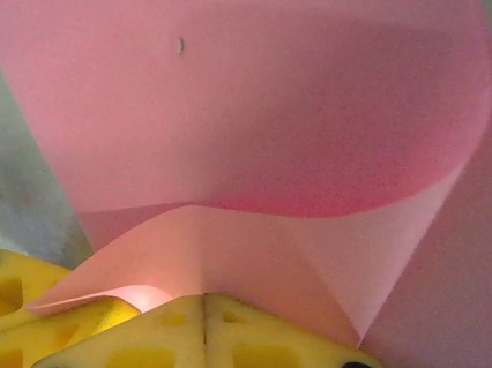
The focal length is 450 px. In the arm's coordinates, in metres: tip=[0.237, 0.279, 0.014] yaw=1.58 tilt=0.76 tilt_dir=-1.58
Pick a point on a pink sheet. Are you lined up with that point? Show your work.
Pink sheet: at (329, 117)
Where the gripper would land if lowered straight down: (209, 313)
Error right in the picture ≈ 0.022 m
Error up in the picture ≈ 0.050 m
Picture right, in the arm's axes = (cos(yaw), sin(yaw)) = (cos(1.58), sin(1.58)) = (-0.009, 1.000)
Picture up, in the arm's axes = (-sin(yaw), cos(yaw)) = (-1.000, -0.009)
Move = error right × picture right + error up × picture up = 0.022 × (-0.009, 1.000) + 0.050 × (-1.000, -0.009) = (-0.050, 0.022) m
Goal = tip + move = (0.237, 0.279) + (-0.050, 0.022) = (0.187, 0.301) m
Length of the move = √((-0.050)² + 0.022²) = 0.055 m
Lined up (within 0.02 m)? 0.055 ≥ 0.02, so no
